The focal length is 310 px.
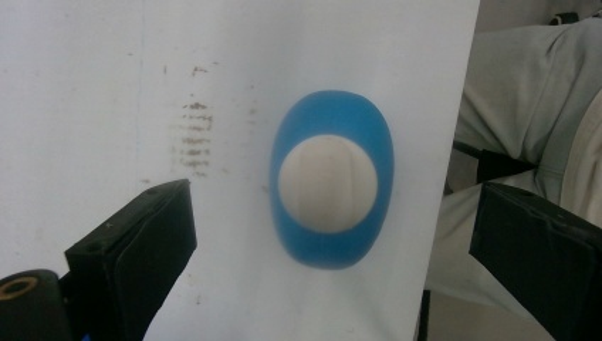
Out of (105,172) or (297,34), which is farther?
(105,172)

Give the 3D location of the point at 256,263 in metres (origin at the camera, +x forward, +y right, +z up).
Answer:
(0.308, -0.043, -0.094)

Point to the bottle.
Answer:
(330, 192)

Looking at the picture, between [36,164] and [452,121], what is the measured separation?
421mm

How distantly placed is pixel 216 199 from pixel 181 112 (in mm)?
91

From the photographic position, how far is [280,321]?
1.022 ft

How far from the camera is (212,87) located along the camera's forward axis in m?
0.29

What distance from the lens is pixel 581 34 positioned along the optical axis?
0.35 m

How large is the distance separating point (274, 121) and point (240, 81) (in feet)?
0.16

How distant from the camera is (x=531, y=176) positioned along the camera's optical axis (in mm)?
415

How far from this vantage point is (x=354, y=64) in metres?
0.27

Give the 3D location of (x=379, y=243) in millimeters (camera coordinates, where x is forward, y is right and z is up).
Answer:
(289, 75, -69)

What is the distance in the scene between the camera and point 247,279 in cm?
31.1

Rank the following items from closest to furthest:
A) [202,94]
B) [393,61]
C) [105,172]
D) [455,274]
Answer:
1. [393,61]
2. [202,94]
3. [105,172]
4. [455,274]

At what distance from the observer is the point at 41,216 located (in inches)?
13.09

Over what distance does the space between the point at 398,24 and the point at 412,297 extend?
0.25m

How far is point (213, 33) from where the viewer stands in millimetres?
285

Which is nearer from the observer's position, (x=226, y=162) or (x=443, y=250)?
(x=226, y=162)
